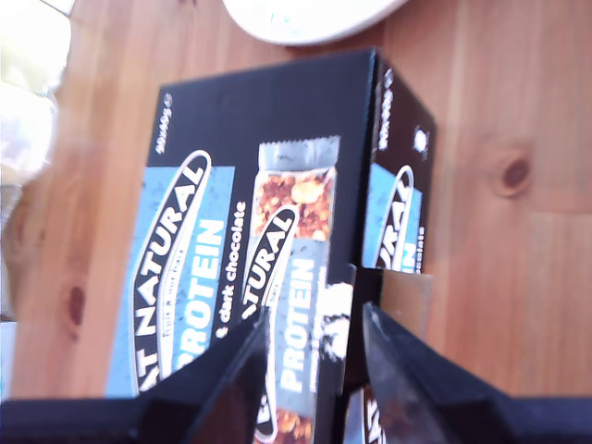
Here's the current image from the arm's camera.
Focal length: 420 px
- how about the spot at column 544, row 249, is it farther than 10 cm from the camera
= Yes.
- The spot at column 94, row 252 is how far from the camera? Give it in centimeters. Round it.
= 41
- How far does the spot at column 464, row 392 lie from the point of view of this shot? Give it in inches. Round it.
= 3
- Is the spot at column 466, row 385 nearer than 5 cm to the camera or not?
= No.
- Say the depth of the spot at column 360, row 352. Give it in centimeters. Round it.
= 17
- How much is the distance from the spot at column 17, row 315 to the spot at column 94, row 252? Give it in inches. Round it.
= 6
